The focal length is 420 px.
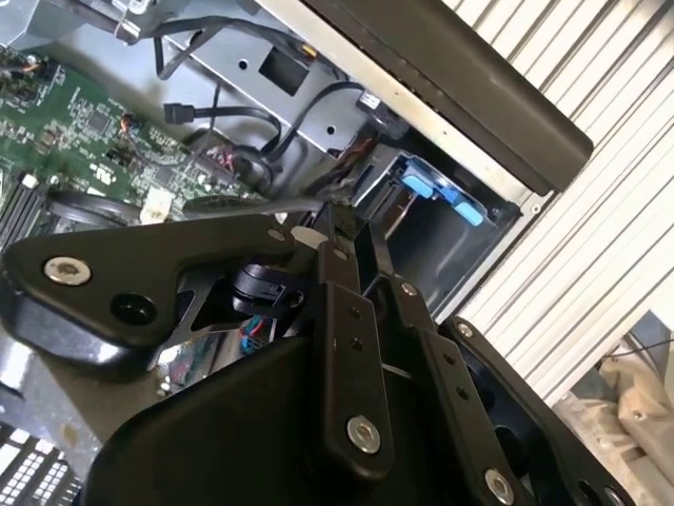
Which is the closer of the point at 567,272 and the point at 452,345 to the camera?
the point at 452,345

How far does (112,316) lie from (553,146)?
0.647 ft

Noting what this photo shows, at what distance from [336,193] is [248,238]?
0.152 m

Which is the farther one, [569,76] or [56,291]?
[569,76]

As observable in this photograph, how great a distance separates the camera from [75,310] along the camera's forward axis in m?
0.062

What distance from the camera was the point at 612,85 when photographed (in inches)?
13.87

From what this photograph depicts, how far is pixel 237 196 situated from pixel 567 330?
0.362 meters

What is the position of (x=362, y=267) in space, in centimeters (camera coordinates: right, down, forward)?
(0.9, 0.5, 13.8)

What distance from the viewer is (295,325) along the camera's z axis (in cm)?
10.0

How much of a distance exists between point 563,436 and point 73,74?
14.11 inches

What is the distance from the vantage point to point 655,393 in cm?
71.4

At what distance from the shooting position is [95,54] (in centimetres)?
30.3

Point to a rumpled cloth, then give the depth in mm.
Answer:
[632,412], 698 mm

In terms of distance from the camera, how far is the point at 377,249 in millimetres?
141

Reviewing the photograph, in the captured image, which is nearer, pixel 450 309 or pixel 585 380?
pixel 450 309

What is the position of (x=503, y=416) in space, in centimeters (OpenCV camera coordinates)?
(4.0, 3.9, 9.9)

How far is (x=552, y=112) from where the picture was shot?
19.3 centimetres

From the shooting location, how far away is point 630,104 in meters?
0.359
